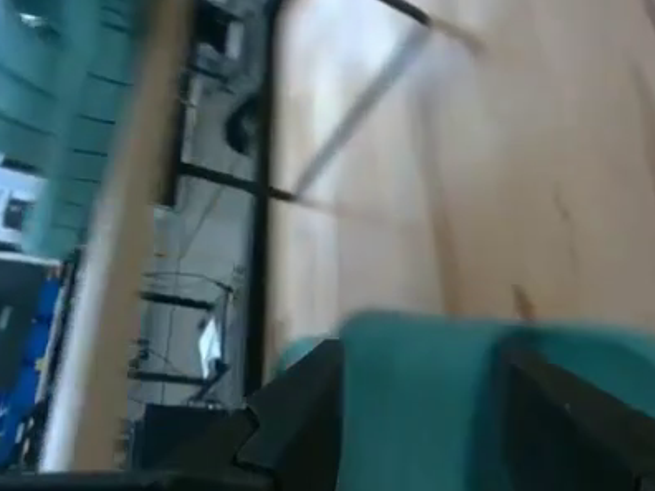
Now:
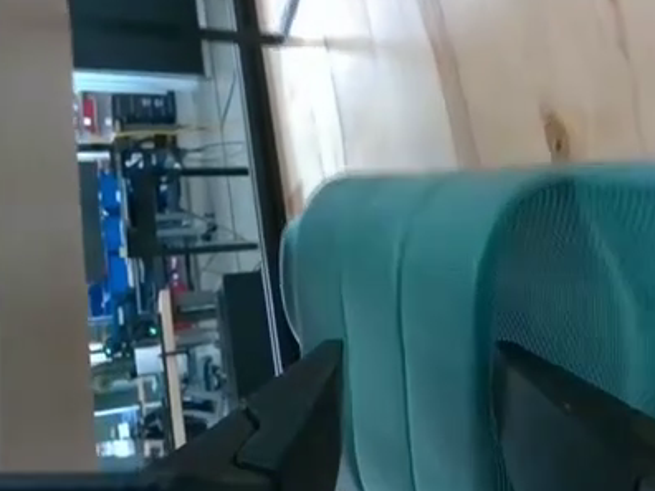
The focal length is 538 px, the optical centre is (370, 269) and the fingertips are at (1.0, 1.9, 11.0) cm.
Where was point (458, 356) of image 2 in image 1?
[453, 439]
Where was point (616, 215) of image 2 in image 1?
[565, 354]
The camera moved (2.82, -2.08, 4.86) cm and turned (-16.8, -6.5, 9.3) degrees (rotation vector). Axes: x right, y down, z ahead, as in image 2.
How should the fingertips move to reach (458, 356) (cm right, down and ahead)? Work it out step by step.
Same point in image 1: (453, 439)
Lens distortion: small
With the camera's turn undone = (453, 439) rotated by (16.8, 6.5, -9.3) degrees = (525, 259)
Disparity in y = 259 - 356 = -97 px
Pixels from centre = 259 - 269 = -10 px
Depth = (focal length · move down - pixels from centre · move ahead) / disparity = (538 · (-2.08) - (-10) · 4.86) / (-97) = (-1119.04 - (-48.6)) / (-97) = -1070.44 / (-97) = 11.0 cm
Right of the camera = (x - centre x) · depth / focal length = (458 - 370) · 11.0 / 538 = 1.8 cm
Down from the camera = (y - centre y) · depth / focal length = (356 - 269) · 11.0 / 538 = 1.8 cm
Offset = (right, down, depth) - fingertips = (1.8, 1.8, 11.0) - (1.0, 1.9, 11.0) = (0.8, -0.1, 0.0) cm
Between the fingers? yes
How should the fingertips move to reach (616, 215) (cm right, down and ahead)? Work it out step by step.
Same point in image 1: (565, 354)
Lens distortion: small
With the camera's turn undone = (565, 354) rotated by (16.8, 6.5, -9.3) degrees = (638, 156)
Disparity in y = 156 - 215 = -59 px
Pixels from centre = 156 - 269 = -113 px
Depth = (focal length · move down - pixels from centre · move ahead) / disparity = (538 · (-2.08) - (-113) · 4.86) / (-59) = (-1119.04 - (-549.18)) / (-59) = -569.86 / (-59) = 9.7 cm
Right of the camera = (x - centre x) · depth / focal length = (616 - 370) · 9.7 / 538 = 4.4 cm
Down from the camera = (y - centre y) · depth / focal length = (215 - 269) · 9.7 / 538 = -1.0 cm
Offset = (right, down, depth) - fingertips = (4.4, -1.0, 9.7) - (1.0, 1.9, 11.0) = (3.4, -2.9, -1.3) cm
Between the fingers? no
